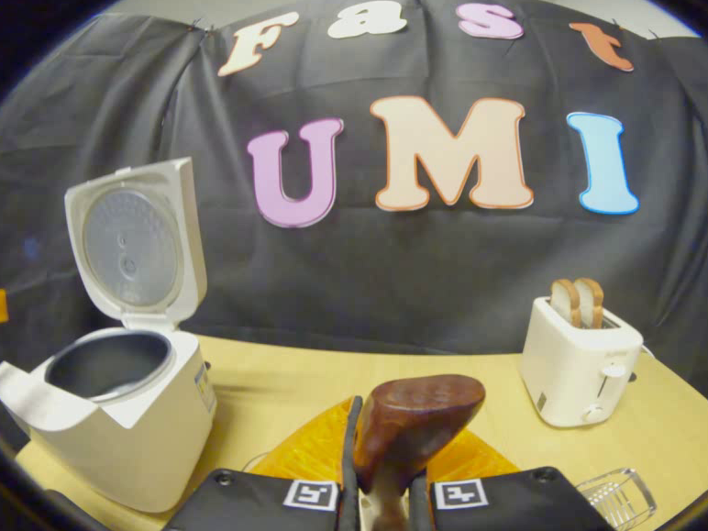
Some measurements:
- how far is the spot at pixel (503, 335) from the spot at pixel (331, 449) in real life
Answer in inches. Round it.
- around 26 inches
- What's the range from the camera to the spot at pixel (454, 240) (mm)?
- around 627 millimetres
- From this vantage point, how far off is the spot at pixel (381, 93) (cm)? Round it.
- around 61 centimetres
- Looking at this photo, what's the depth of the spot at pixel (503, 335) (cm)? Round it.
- around 62 centimetres
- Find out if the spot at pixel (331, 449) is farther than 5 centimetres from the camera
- yes
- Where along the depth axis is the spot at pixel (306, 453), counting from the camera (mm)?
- around 85 millimetres
